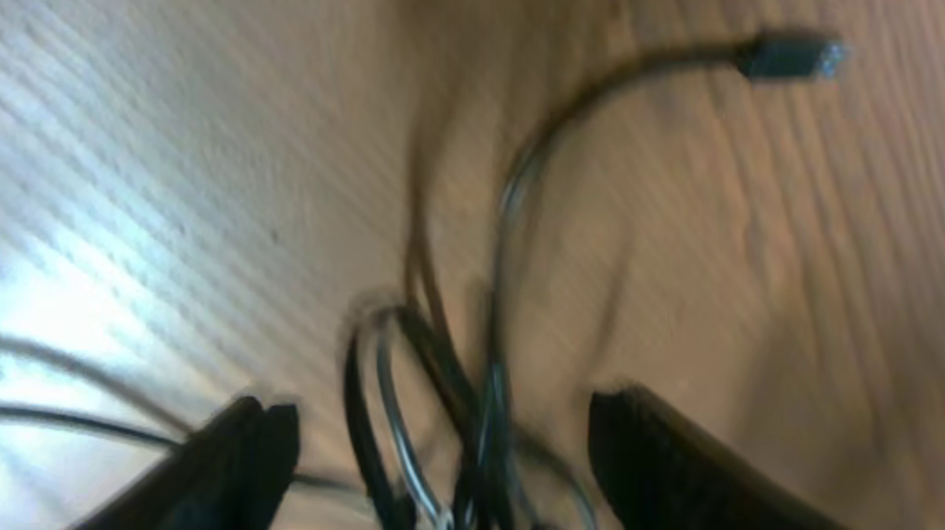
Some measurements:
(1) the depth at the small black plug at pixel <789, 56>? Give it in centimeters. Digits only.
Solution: 21
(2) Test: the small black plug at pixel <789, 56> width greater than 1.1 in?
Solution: No.
